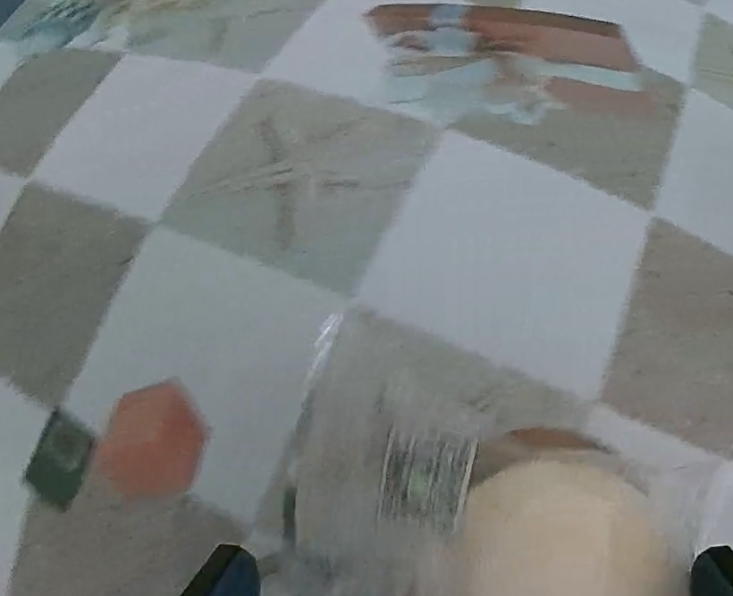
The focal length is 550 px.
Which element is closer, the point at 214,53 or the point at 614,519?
the point at 614,519

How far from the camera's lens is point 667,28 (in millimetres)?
176

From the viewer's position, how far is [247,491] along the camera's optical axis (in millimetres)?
126

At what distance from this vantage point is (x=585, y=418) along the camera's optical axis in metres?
0.125

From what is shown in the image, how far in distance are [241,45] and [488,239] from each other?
117mm

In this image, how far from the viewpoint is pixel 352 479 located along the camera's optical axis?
125 millimetres

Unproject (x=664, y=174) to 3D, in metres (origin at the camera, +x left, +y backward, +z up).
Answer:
(-0.089, -0.149, 0.042)

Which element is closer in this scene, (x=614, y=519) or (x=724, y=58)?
(x=614, y=519)

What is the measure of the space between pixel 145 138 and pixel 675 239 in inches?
6.67

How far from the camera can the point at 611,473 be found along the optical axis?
117 mm

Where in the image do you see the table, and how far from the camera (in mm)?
[383, 249], 146 mm

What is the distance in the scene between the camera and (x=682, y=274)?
13.7 cm

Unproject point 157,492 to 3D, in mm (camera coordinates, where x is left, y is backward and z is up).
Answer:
(55, -128, -47)

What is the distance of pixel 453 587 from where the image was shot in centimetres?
10.7

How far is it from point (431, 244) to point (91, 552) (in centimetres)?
12.4

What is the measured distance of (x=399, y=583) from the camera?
0.114m

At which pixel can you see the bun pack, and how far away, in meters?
[518,589], 0.101 meters

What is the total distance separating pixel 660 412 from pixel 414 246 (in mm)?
78

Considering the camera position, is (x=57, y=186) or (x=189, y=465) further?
(x=57, y=186)
